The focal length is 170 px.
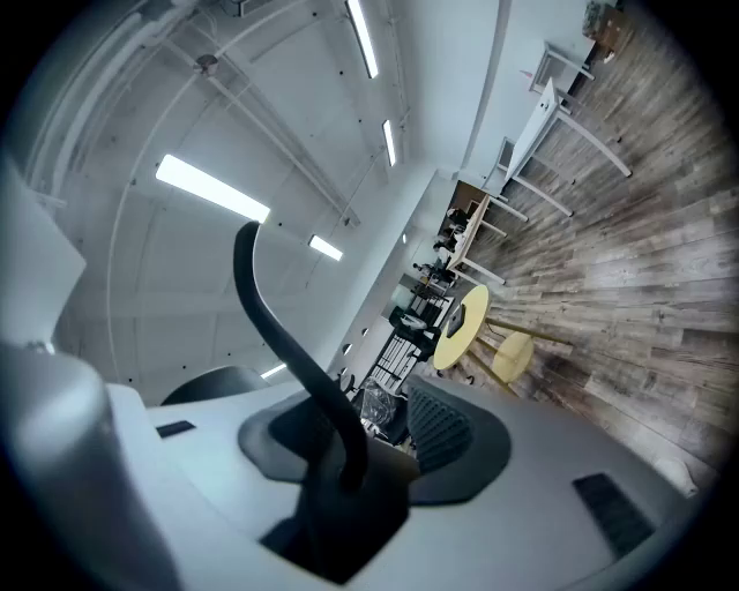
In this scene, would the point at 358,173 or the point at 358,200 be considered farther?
the point at 358,200

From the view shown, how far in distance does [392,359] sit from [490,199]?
15.651 feet

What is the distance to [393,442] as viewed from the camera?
1.512 metres

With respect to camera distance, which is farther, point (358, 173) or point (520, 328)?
point (358, 173)

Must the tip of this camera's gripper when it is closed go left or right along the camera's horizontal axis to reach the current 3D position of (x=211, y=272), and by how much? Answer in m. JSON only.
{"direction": "left", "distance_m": 2.595}

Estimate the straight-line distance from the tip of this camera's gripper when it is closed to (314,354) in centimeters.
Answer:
590.6

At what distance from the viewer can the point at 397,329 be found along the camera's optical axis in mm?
2482

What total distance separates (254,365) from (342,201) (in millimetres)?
5138

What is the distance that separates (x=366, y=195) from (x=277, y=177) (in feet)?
9.219

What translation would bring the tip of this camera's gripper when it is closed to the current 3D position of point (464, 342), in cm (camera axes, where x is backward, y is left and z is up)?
(-71.9, -49.5, -21.5)

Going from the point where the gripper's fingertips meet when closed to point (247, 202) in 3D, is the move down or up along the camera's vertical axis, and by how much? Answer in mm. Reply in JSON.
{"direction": "up", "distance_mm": 978}

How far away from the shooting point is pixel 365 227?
16.497 ft

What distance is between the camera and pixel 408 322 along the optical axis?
96.96 inches

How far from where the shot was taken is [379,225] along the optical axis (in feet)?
16.229

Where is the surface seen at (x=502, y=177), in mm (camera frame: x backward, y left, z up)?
(-3505, -3539, 3071)

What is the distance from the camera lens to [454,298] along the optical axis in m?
4.444

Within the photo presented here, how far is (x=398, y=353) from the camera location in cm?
509.4

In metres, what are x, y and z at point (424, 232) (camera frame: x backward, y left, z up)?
(-6.001, -1.930, 2.135)

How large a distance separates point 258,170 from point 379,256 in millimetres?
3612

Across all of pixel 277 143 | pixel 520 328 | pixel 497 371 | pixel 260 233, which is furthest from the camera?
pixel 260 233

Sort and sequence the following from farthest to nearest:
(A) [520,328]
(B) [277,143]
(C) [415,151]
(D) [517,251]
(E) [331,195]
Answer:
(C) [415,151] > (E) [331,195] > (D) [517,251] > (B) [277,143] > (A) [520,328]

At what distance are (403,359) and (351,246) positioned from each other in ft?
12.357

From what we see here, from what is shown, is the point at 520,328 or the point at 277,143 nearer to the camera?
the point at 520,328

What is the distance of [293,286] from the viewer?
14.142ft

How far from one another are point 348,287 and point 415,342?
309.1 cm

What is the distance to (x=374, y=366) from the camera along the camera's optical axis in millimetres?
5102

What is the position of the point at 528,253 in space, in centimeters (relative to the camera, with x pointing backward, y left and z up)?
(-178.6, -204.8, 49.3)
